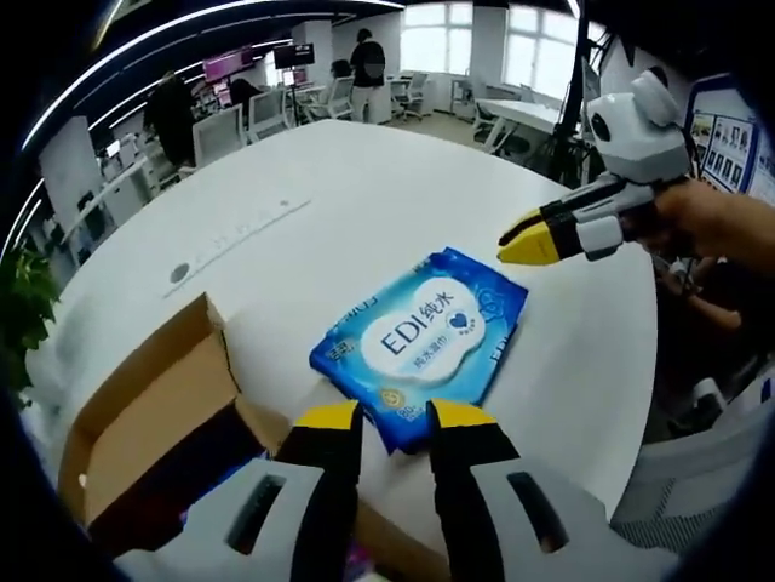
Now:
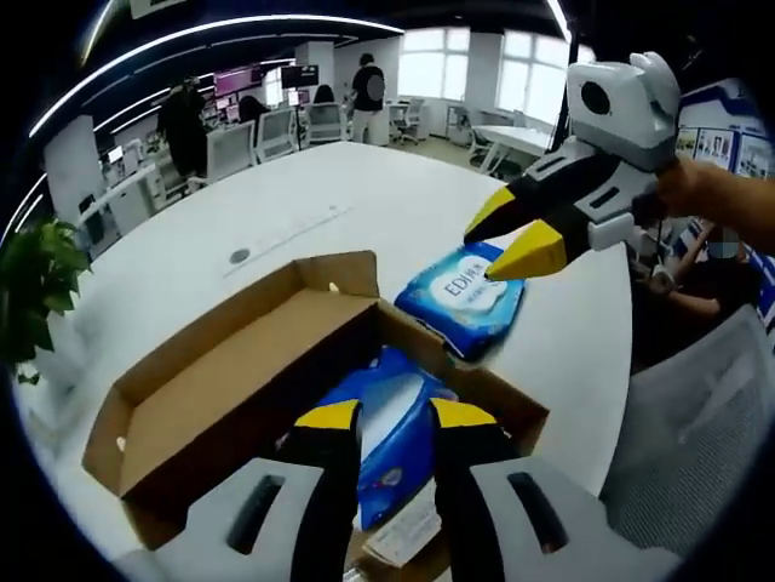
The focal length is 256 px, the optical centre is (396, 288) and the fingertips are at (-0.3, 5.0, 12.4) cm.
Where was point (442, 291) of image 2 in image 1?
[377, 346]
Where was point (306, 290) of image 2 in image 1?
[209, 339]
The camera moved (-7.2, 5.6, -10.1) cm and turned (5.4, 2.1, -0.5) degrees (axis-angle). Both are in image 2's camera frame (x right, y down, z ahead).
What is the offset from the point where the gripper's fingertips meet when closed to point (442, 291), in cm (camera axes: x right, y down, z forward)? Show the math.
In image 1: (377, 346)
Lens distortion: small
With the camera's turn undone = (377, 346) rotated by (-5.4, -2.1, 0.5) degrees = (366, 372)
Parallax in y = 372 - 291 = 81 px
Pixels from centre = 372 - 288 = 84 px
Depth = (focal length * move down - pixels from centre * move ahead) / parallax = (256 * 5.6 - 84 * (-10.1)) / 81 = (1433.6 - (-848.4)) / 81 = 2282 / 81 = 28.2 cm
Right of the camera = (x - centre x) * depth / focal length = (442 - 396) * 28.2 / 256 = 5.1 cm
Down from the camera = (y - centre y) * depth / focal length = (291 - 288) * 28.2 / 256 = 0.3 cm
Offset = (right, down, depth) - fingertips = (5.1, 0.3, 28.2) - (-0.3, 5.0, 12.4) = (5.4, -4.7, 15.8) cm
Is that point where the fingertips would close? no
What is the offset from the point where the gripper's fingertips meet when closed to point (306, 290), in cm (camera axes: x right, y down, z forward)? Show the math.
In image 1: (209, 339)
Lens distortion: too large to triangulate
Depth by eye ~ 30.0 cm
Right of the camera ~ -11.0 cm
Down from the camera ~ 0.3 cm
Offset = (right, down, depth) - fingertips = (-11.0, 0.3, 30.0) - (-0.3, 5.0, 12.4) = (-10.7, -4.7, 17.6) cm
Is that point where the fingertips would close? no
